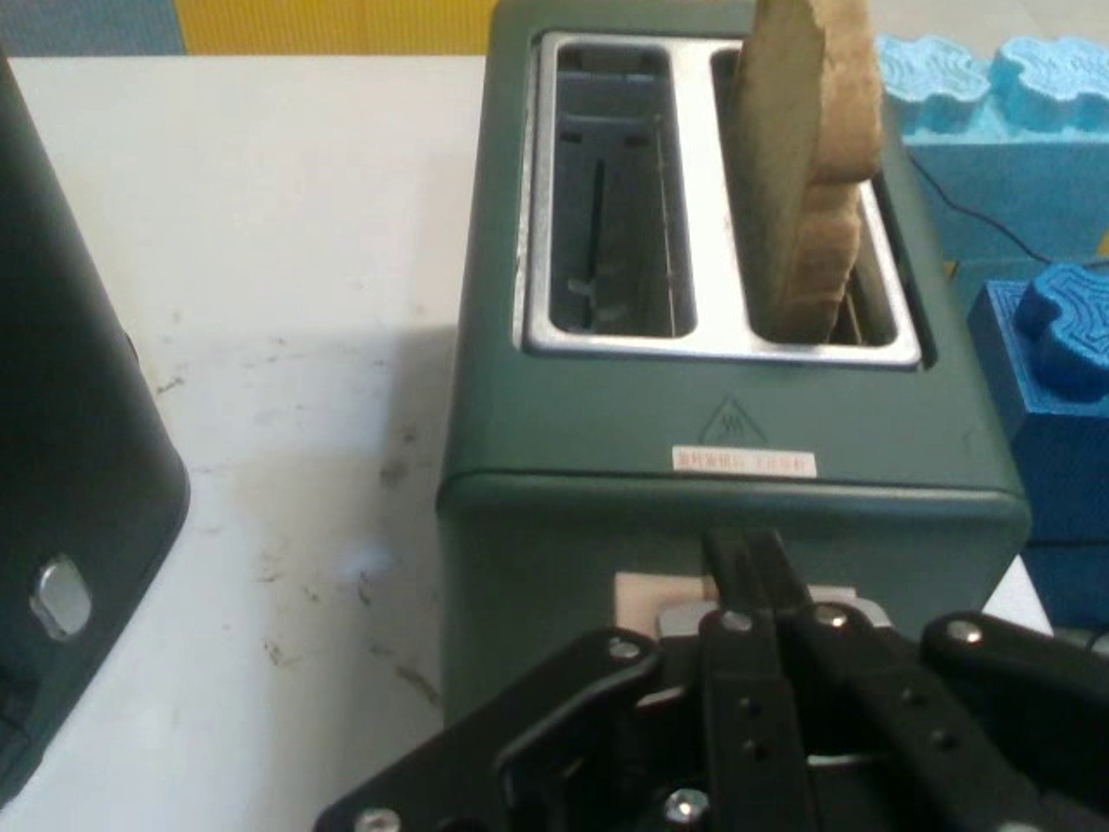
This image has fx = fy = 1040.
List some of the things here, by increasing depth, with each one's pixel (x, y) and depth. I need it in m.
bread slice: [803, 130], 0.245 m
dark blue box: [1057, 435], 0.804 m
dark blue box: [1071, 583], 0.945 m
light blue box: [1019, 137], 1.017 m

